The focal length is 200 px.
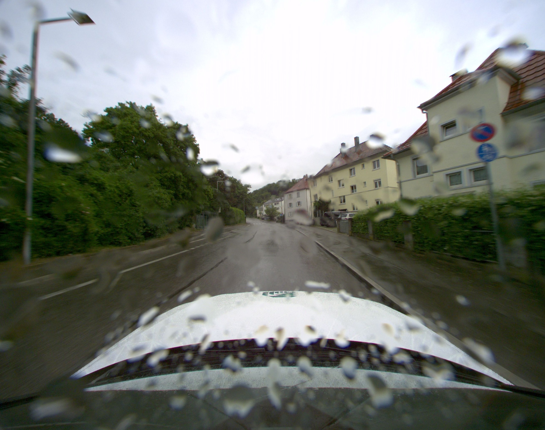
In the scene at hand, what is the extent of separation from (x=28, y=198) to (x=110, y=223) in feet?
10.1

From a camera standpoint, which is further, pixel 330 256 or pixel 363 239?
pixel 363 239

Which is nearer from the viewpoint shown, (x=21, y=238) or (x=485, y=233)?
(x=485, y=233)

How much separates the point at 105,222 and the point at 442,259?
13546 mm

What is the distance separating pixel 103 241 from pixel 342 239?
1216 cm

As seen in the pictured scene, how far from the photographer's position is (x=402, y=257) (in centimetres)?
620

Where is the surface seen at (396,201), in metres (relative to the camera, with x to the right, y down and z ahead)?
(5.10, -0.52, 8.67)

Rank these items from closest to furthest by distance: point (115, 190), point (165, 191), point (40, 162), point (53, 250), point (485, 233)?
point (485, 233) → point (53, 250) → point (40, 162) → point (115, 190) → point (165, 191)

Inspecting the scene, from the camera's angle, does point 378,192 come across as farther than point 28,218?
Yes

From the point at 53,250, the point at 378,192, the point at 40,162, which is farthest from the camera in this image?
the point at 378,192

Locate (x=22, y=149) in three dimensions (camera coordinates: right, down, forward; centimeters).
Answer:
(-936, -235, 752)

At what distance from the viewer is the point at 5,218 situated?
19.0ft

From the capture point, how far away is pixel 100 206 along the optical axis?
9747 mm

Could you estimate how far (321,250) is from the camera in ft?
29.5

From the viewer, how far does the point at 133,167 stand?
14.4 meters

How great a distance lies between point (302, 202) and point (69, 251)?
54.3 m

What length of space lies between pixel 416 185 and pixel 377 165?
17.8 metres

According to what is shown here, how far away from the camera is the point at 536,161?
339 inches

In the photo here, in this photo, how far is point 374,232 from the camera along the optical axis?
10253mm

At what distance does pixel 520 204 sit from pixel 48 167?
1480 centimetres

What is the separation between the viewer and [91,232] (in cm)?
804

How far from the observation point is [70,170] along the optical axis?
31.5 ft

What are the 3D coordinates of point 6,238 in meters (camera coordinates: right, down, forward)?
(-8.18, 0.73, 6.18)
